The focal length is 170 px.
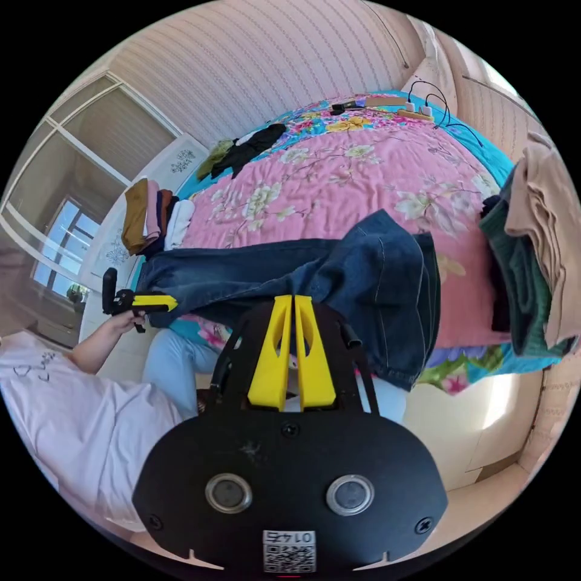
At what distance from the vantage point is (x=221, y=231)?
0.491 metres

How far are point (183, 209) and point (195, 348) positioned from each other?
0.613m

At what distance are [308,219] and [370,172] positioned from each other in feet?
0.626

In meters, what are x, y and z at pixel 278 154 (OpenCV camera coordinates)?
(-0.052, -0.561, 0.525)

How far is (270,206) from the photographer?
1.331 ft

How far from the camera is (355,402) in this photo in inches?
2.20

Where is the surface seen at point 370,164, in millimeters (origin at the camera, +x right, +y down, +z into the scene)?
(189, -316, 306)

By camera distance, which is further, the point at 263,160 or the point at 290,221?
the point at 263,160

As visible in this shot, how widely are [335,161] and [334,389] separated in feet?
1.667

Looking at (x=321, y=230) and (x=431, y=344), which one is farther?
(x=321, y=230)

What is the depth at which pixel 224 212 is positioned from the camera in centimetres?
53.4

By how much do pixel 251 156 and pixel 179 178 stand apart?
1.012 meters

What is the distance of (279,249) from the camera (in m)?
0.321

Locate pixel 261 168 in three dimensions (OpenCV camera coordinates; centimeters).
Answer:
(-11.0, -47.7, 52.0)

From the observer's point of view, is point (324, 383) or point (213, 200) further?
point (213, 200)

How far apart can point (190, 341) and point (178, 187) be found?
1.439 m

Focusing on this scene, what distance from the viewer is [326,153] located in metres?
0.389

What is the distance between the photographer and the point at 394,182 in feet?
0.871

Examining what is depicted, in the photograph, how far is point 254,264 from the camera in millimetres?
342

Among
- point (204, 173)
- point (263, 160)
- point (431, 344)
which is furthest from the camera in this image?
point (204, 173)

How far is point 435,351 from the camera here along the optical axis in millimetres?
165

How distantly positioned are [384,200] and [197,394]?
687 millimetres

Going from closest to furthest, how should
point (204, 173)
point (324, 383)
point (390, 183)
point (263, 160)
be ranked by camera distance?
point (324, 383) → point (390, 183) → point (263, 160) → point (204, 173)
